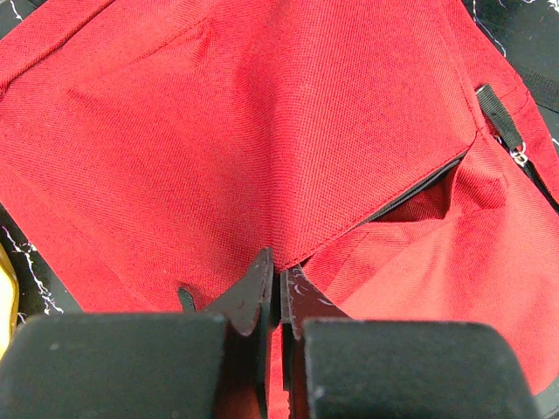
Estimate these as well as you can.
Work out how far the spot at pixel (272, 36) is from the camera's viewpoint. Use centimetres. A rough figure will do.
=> 17 centimetres.
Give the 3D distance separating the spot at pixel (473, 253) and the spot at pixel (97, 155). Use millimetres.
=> It's about 239 millimetres.
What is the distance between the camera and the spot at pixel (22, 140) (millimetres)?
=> Looks like 192 millimetres.
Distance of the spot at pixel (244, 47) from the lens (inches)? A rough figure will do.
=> It's roughly 7 inches from the lens.
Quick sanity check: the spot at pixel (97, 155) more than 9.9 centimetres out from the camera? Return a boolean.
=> True
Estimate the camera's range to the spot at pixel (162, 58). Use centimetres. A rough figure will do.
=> Depth: 21 centimetres.
